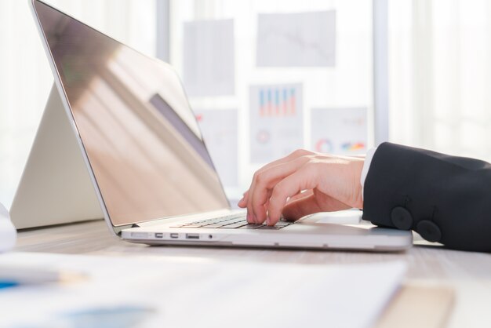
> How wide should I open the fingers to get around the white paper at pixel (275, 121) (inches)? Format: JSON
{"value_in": 8.0}
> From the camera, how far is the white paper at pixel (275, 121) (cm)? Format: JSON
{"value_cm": 277.6}
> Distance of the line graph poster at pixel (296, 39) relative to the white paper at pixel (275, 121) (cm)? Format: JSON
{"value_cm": 32.2}
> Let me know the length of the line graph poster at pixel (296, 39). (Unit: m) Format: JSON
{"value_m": 0.297}
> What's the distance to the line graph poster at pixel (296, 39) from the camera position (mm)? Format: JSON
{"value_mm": 2782}
